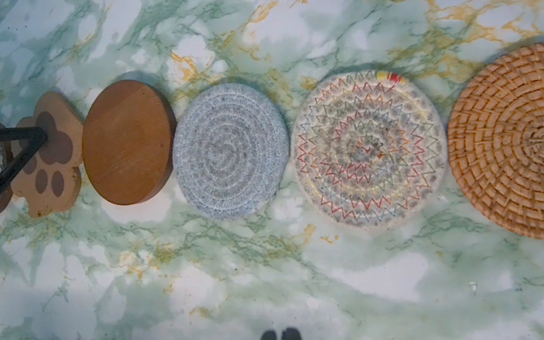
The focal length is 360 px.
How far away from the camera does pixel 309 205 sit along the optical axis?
0.27m

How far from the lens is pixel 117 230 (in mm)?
343

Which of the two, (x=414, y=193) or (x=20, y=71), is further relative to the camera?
(x=20, y=71)

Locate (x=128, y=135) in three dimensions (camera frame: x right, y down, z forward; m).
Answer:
(-0.130, -0.030, 0.323)

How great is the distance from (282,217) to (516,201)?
0.491ft

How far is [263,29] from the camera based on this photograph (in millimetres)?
283

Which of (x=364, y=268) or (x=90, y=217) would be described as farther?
(x=90, y=217)

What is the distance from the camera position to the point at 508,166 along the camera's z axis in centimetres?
21.9

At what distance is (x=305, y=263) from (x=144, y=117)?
0.18 metres

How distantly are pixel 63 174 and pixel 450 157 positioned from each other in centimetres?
35.0

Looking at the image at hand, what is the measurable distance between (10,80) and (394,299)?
1.485ft

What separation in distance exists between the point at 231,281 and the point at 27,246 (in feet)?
0.84

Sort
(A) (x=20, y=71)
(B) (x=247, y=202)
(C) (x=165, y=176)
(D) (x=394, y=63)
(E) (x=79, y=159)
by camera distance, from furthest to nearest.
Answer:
(A) (x=20, y=71), (E) (x=79, y=159), (C) (x=165, y=176), (B) (x=247, y=202), (D) (x=394, y=63)

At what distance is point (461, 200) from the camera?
0.23 m

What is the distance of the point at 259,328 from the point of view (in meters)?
0.29

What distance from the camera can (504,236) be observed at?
0.738 feet

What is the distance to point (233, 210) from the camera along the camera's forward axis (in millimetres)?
287

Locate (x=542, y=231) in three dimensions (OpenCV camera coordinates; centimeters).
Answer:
(15.5, 3.2, 21.3)

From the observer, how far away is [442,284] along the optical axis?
0.24 metres

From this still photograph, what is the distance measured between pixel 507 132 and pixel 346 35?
4.69 inches

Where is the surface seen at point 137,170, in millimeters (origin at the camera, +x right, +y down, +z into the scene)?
(-120, 0, 320)

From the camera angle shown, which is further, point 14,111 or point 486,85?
point 14,111

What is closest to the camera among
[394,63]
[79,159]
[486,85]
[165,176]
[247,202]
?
[486,85]
